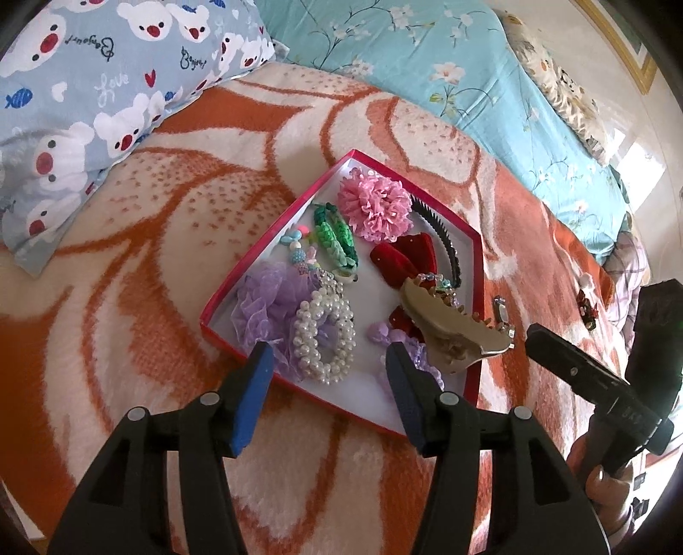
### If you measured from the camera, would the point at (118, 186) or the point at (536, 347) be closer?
The point at (536, 347).

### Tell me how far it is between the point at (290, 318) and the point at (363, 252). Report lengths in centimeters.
11.6 centimeters.

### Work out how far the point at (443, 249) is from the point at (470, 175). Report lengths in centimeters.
25.9 centimeters.

